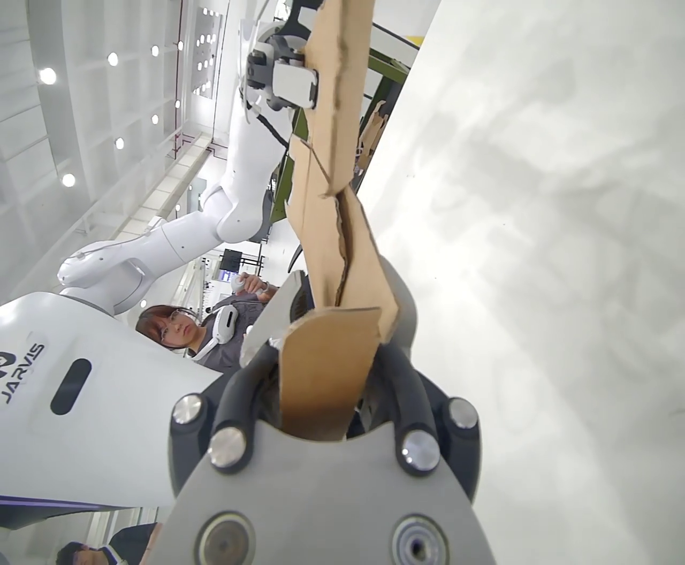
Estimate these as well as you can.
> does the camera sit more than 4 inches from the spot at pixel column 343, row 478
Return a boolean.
false
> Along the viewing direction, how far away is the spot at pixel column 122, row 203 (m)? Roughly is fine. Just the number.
5.26
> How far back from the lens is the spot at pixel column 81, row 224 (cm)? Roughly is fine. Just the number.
439
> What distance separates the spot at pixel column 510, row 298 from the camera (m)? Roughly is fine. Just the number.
0.25
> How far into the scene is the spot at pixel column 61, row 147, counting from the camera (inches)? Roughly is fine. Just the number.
145
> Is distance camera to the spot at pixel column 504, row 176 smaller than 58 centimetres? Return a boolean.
true
